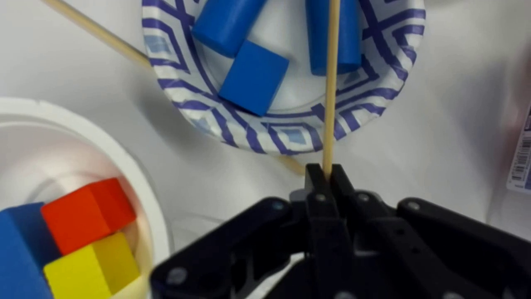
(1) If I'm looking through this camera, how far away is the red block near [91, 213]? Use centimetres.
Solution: 16.0 centimetres
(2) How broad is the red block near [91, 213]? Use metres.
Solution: 0.028 metres
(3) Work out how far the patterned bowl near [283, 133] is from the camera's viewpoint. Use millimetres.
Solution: 167 millimetres
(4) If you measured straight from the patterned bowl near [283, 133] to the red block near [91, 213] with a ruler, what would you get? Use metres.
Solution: 0.110 metres
